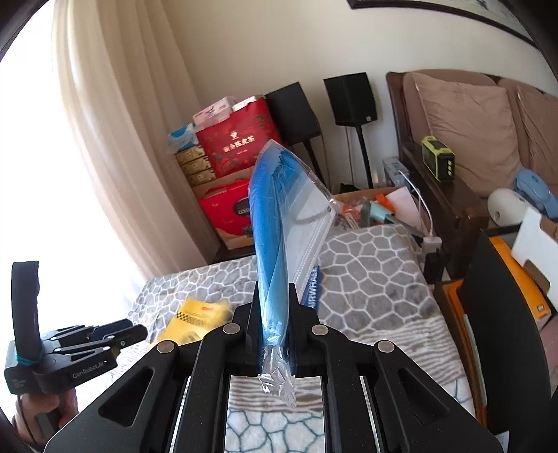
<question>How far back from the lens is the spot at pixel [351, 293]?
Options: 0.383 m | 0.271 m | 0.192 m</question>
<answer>0.271 m</answer>
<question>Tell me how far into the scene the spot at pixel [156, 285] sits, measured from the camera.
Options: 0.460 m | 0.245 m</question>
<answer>0.460 m</answer>
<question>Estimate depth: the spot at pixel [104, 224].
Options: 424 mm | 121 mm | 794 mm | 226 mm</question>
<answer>424 mm</answer>
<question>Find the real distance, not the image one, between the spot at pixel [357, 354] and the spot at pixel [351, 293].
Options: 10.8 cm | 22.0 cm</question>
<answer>22.0 cm</answer>
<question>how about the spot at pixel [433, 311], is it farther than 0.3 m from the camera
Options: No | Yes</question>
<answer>No</answer>
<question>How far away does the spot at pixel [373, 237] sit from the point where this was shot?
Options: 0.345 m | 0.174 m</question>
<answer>0.345 m</answer>
